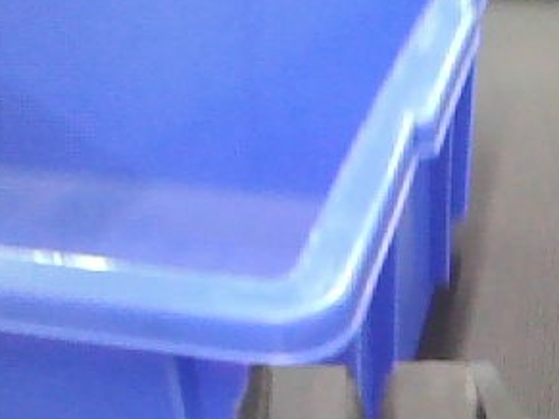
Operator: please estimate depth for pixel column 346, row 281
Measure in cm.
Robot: roughly 24 cm
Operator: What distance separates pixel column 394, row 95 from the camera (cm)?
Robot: roughly 34 cm
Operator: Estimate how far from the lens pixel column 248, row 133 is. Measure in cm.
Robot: roughly 59 cm
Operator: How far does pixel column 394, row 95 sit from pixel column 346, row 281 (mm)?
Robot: roughly 114 mm
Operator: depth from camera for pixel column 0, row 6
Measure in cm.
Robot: roughly 60 cm
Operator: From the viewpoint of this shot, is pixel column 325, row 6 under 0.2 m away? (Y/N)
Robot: N
